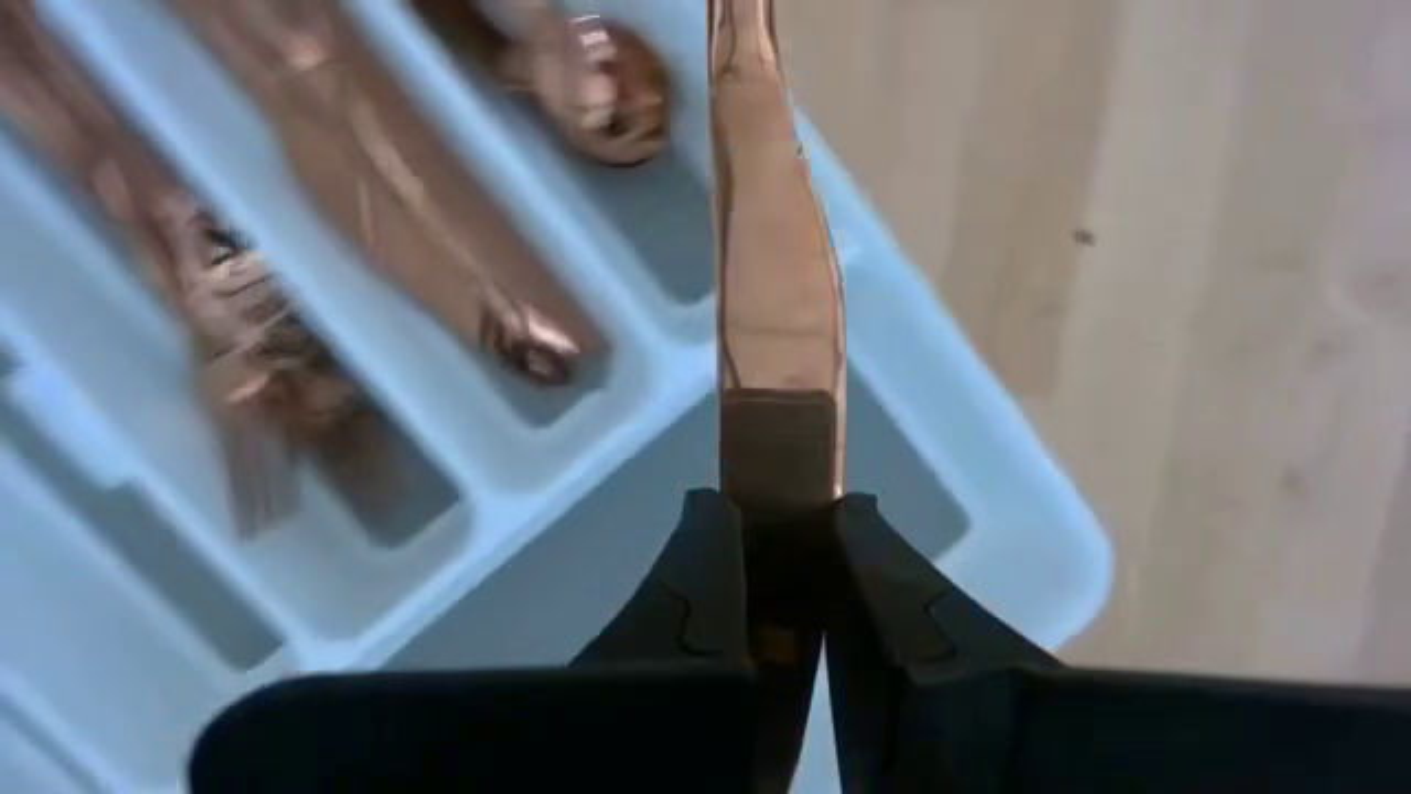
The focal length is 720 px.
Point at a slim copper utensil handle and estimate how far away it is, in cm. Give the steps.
Position in the image: (393, 190)
Endpoints: (331, 219), (438, 134)
Apparent size = sqrt((438 - 331)^2 + (219 - 134)^2) = 137 px
Real size: about 4.0 cm
Depth = focal length * real size / apparent size = 720 * 4.0 / 137 = 21.0 cm
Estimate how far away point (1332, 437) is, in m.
0.258
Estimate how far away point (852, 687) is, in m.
0.072
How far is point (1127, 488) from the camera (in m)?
0.251
